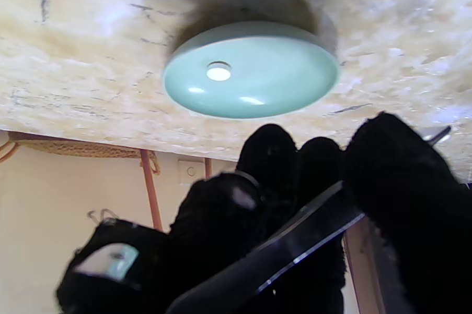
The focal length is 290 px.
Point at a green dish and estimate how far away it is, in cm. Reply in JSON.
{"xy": [253, 69], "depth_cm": 16.8}
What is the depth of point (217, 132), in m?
0.327
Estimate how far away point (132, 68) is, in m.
0.187
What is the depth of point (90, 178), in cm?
36.0
